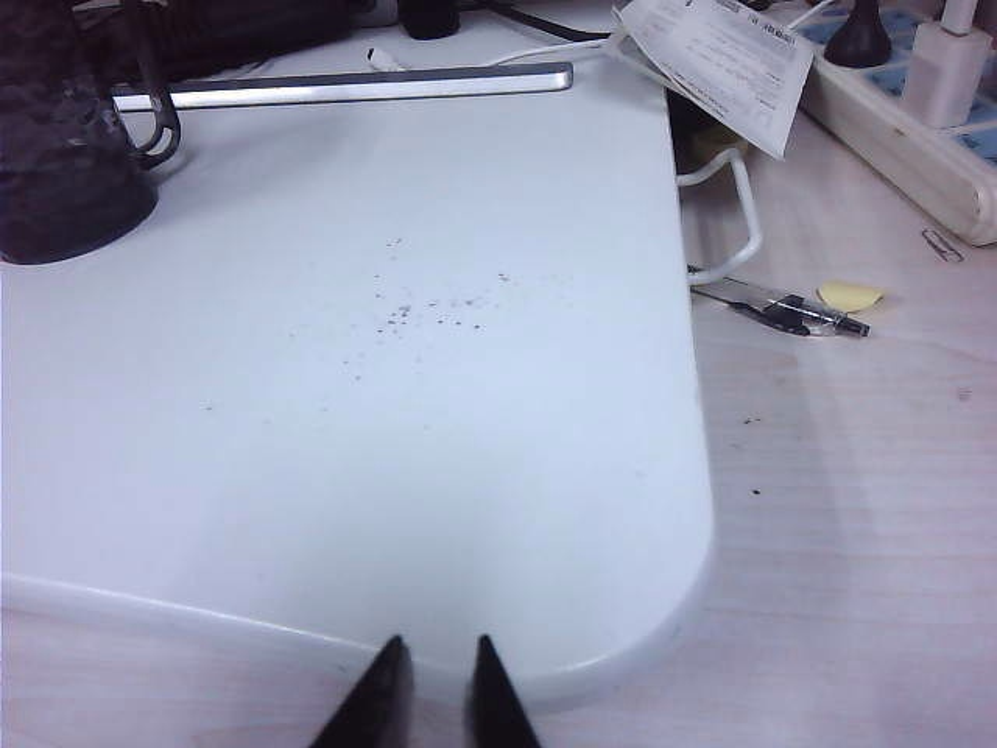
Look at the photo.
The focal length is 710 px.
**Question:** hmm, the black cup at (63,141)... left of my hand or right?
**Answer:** Left

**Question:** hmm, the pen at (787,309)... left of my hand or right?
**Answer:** Right

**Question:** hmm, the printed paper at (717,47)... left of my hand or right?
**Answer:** Right

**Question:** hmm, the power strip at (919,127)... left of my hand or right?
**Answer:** Right

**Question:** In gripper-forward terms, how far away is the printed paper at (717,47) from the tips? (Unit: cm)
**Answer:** Approx. 35.7 centimeters

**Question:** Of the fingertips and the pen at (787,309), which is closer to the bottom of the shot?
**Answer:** The fingertips

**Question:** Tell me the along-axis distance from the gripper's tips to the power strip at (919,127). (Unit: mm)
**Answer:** Approx. 304 millimeters

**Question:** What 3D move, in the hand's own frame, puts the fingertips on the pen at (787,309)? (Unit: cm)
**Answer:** 12.5 centimeters right, then 5.5 centimeters down, then 21.4 centimeters forward

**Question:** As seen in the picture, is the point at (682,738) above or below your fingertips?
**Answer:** Below

